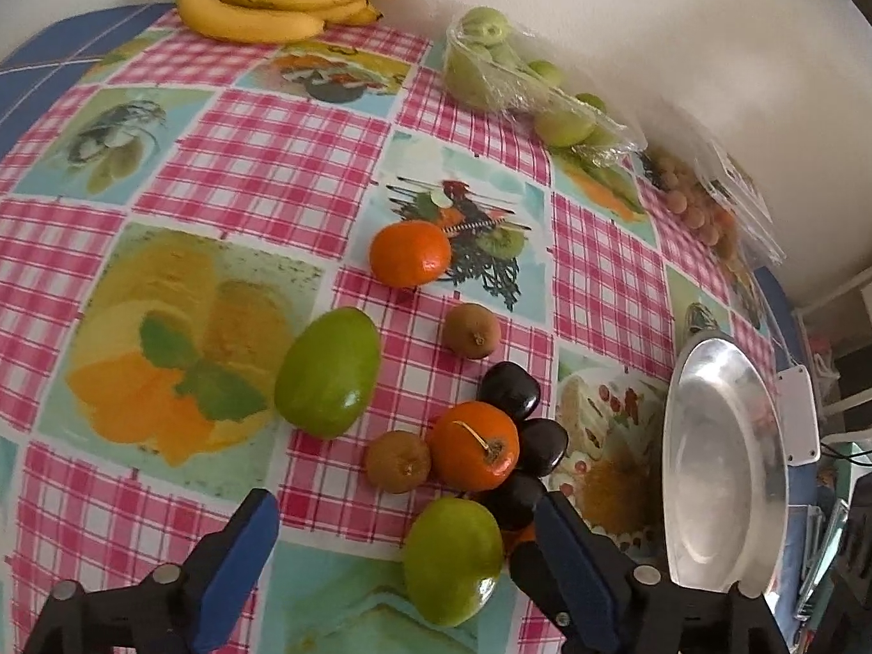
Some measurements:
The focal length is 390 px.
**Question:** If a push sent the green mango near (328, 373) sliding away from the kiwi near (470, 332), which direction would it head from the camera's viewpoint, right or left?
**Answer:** Left.

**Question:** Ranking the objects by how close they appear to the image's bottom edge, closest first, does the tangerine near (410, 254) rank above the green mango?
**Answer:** No.

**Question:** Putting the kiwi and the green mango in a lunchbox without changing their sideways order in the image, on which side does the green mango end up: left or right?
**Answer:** Left.

